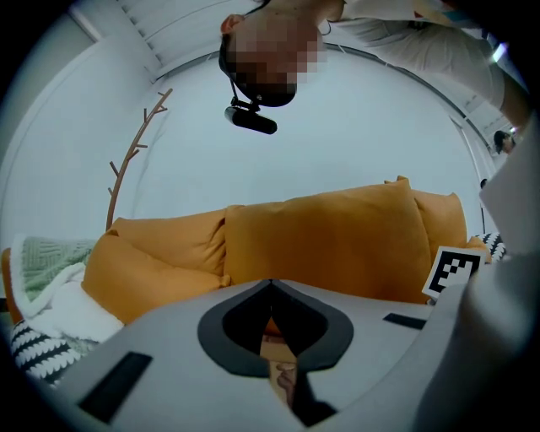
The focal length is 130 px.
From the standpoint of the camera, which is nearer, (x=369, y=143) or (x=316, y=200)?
(x=316, y=200)

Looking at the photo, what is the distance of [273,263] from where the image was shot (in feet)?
0.771

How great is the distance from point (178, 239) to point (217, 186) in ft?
1.160

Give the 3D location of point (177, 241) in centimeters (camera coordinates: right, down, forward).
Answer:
(-24.3, 6.2, 27.5)

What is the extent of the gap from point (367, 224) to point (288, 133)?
589mm

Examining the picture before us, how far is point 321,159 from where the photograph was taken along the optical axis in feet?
1.753

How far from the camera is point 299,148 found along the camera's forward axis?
55.2cm

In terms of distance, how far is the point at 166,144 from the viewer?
2.087 feet

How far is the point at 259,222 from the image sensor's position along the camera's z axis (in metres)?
0.270

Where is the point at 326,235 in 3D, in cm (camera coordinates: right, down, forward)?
(9.6, 3.3, 21.6)

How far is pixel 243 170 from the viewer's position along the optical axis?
1.877 feet

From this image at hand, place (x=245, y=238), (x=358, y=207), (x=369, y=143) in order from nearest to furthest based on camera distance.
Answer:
1. (x=358, y=207)
2. (x=245, y=238)
3. (x=369, y=143)

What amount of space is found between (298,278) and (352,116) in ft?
2.923

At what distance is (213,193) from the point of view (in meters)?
0.566

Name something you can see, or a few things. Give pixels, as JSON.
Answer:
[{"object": "green knitted blanket", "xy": [47, 258]}]

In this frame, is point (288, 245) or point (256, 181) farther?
point (256, 181)

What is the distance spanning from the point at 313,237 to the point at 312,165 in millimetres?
423

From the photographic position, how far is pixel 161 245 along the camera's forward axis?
26.2cm
